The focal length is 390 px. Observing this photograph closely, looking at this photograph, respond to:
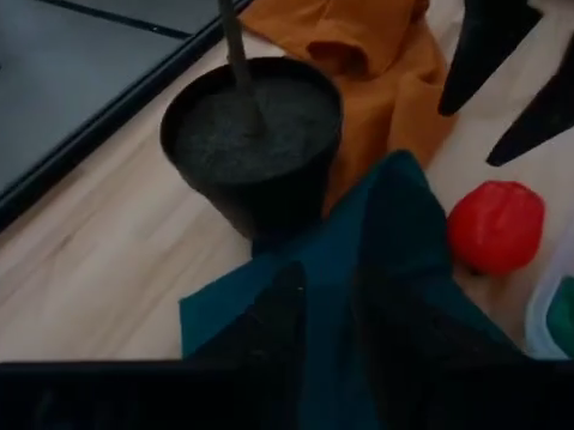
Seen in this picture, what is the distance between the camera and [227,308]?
25.5 centimetres

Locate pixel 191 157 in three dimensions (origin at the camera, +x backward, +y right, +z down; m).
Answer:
(-0.256, -0.063, -0.038)

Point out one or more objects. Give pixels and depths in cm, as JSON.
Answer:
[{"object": "green cloth", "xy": [330, 279], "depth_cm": 20.8}, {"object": "red pepper", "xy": [496, 226], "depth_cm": 23.6}]

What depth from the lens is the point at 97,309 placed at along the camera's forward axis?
296mm

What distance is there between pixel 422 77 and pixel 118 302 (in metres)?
0.33

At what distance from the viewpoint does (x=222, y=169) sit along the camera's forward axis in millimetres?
246

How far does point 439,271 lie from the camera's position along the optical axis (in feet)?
0.83

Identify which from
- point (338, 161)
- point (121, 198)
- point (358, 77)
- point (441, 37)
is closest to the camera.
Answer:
point (338, 161)

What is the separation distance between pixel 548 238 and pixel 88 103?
7.215ft

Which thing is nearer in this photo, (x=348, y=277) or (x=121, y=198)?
(x=348, y=277)

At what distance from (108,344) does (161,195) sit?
13.6 cm

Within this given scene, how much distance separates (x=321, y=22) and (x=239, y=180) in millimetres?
264

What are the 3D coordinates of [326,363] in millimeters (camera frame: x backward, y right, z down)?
(-216, 22, 83)

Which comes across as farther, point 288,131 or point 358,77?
point 358,77

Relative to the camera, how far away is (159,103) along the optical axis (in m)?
0.44

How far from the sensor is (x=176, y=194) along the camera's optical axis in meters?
0.35

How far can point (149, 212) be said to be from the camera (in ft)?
1.14

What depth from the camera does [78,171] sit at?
39.0 centimetres
